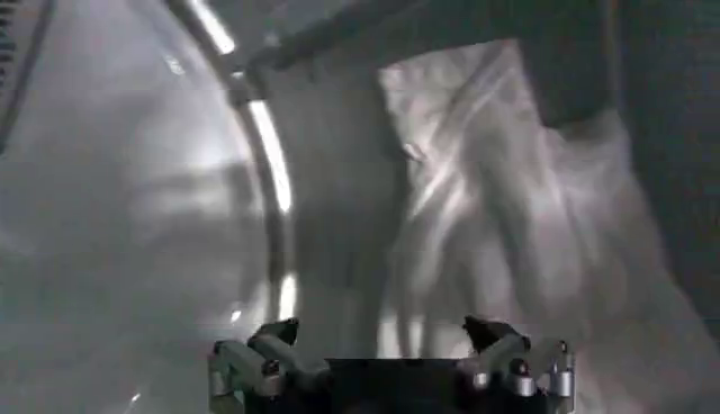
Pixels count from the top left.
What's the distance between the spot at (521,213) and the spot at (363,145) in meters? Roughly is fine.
0.10 meters

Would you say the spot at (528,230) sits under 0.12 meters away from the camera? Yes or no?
no

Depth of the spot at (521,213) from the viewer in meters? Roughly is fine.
0.21 meters

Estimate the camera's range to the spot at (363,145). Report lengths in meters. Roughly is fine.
0.21 meters

